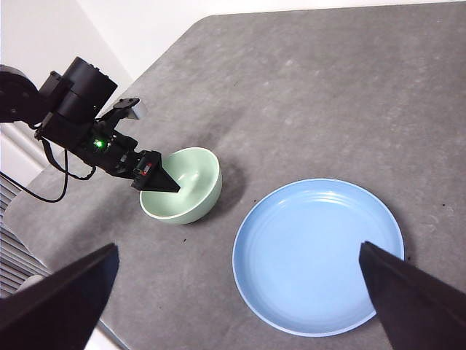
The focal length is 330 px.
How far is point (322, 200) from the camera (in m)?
0.440
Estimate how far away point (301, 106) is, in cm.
58.7
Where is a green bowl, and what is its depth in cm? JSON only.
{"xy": [193, 167], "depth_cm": 56.1}
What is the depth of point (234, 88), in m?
0.699
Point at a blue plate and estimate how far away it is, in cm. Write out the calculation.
Location: (298, 276)
Edge pixels: (277, 328), (351, 183)
Apparent size = √((351 - 277)² + (328 - 183)²) = 163 px
Actual size ≈ 19.6 cm
Distance from the camera = focal length × actual size / apparent size = 330 × 19.6 / 163 = 39.7 cm
